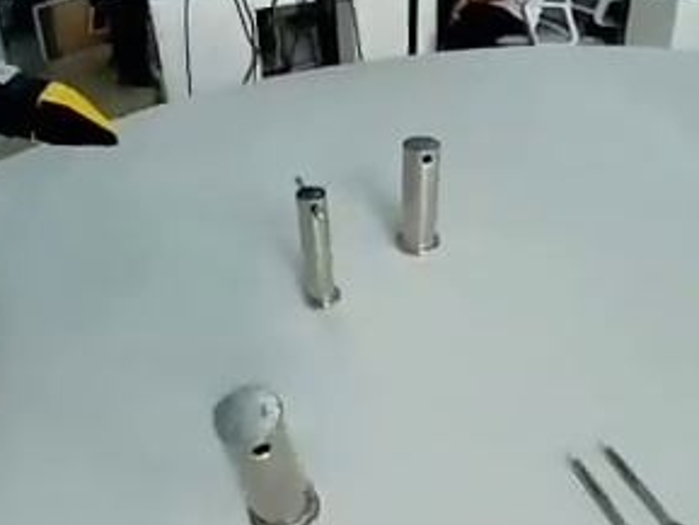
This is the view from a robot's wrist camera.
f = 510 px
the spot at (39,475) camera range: 17.7 centimeters
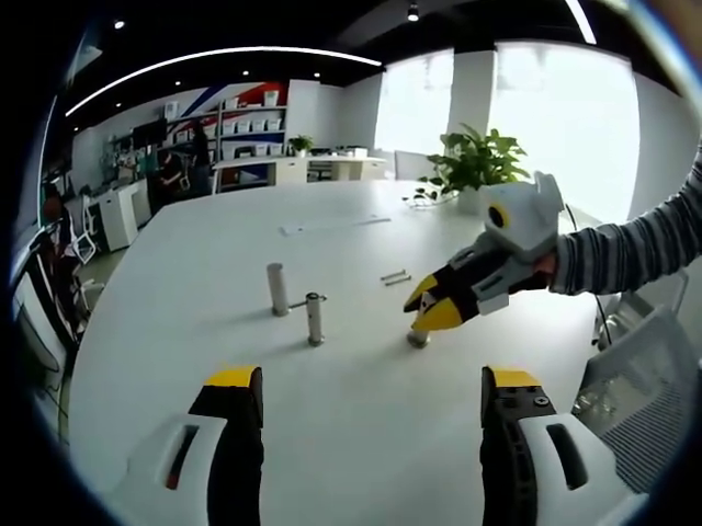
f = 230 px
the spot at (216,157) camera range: 367.4 centimeters
